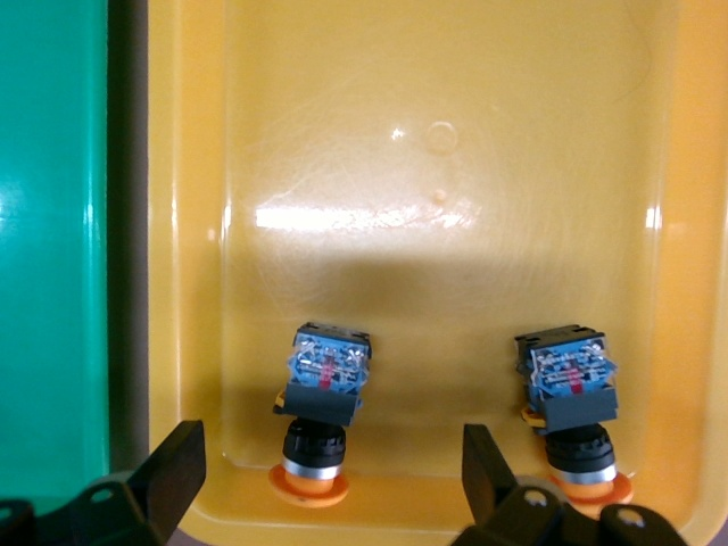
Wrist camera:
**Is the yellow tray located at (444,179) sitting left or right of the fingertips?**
right

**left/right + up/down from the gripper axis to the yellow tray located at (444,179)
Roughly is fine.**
5 centimeters right; 10 centimeters up

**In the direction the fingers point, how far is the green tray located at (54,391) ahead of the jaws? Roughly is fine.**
7 centimeters

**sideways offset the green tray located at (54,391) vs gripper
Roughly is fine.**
15 centimeters left

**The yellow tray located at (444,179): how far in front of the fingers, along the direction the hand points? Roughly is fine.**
6 centimeters

